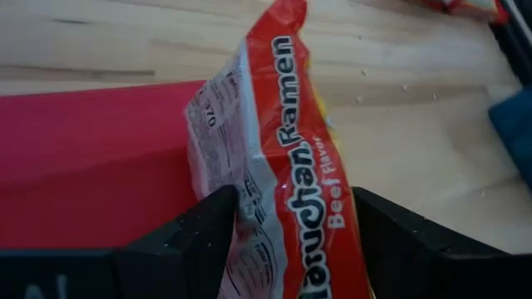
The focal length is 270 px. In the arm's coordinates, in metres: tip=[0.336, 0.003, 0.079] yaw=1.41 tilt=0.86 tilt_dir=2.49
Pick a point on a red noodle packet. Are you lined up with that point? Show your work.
Red noodle packet: pixel (283, 183)
Spot straight below the gripper: (292, 198)
Gap right in the image ≈ -0.018 m
Gap up in the image ≈ -0.002 m
Image right, in the arm's axes = (cos(yaw), sin(yaw)) = (cos(1.41), sin(1.41)) = (0.160, 0.987)
Image up, in the arm's axes = (-sin(yaw), cos(yaw)) = (-0.987, 0.160)
Move = gap right × image right + gap up × image up = -0.018 × (0.160, 0.987) + (-0.002) × (-0.987, 0.160) = (-0.001, -0.018) m
New position = tip + move = (0.336, 0.003) + (-0.001, -0.018) = (0.335, -0.015) m
Distance to move = √((-0.001)² + (-0.018)²) = 0.018 m
Lined up (within 0.02 m)? 0.018 < 0.02, so yes
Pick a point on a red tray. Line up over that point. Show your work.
Red tray: pixel (92, 167)
Spot straight below the gripper: (292, 198)
Gap right in the image ≈ -0.080 m
Gap up in the image ≈ 0.026 m
Image right, in the arm's axes = (cos(yaw), sin(yaw)) = (cos(1.41), sin(1.41)) = (0.160, 0.987)
Image up, in the arm's axes = (-sin(yaw), cos(yaw)) = (-0.987, 0.160)
Move = gap right × image right + gap up × image up = -0.080 × (0.160, 0.987) + 0.026 × (-0.987, 0.160) = (-0.038, -0.075) m
New position = tip + move = (0.336, 0.003) + (-0.038, -0.075) = (0.298, -0.072) m
Distance to move = √((-0.038)² + (-0.075)²) = 0.084 m
Lined up before moving (within 0.02 m)? 0.084 ≥ 0.02, so no
